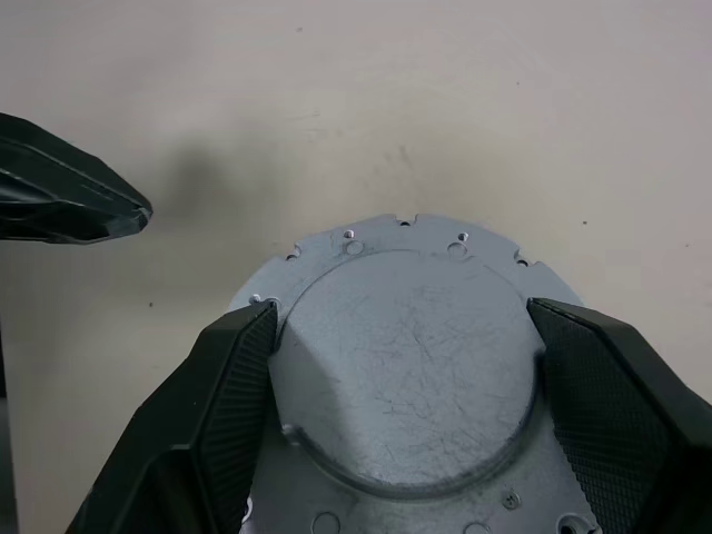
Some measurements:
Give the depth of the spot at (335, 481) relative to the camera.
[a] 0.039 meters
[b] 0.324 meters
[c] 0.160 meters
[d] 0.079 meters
[d] 0.079 meters
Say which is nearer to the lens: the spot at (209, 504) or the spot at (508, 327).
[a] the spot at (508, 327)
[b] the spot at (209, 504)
[b] the spot at (209, 504)
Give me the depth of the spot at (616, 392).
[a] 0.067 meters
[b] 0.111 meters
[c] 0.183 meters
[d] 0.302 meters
[a] 0.067 meters
